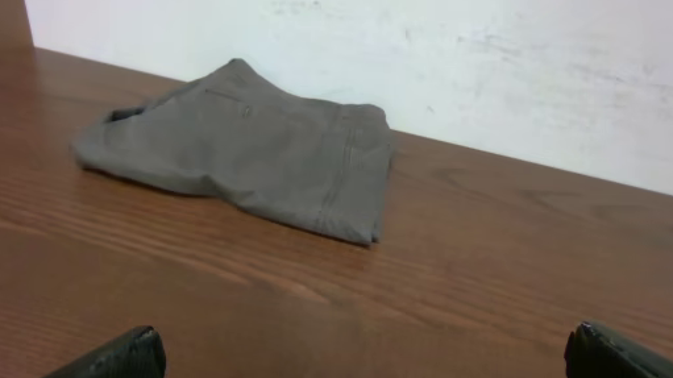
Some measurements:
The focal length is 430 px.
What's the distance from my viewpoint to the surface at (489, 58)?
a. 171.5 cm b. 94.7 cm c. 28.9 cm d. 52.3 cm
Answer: d
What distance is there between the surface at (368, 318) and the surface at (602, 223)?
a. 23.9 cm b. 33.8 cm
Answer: b
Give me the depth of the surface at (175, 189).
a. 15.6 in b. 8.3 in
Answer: a
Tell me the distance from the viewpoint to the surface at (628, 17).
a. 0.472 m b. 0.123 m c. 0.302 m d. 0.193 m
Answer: a
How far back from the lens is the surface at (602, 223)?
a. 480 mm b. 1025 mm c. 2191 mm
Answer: a
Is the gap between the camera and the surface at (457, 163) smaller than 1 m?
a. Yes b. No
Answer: a
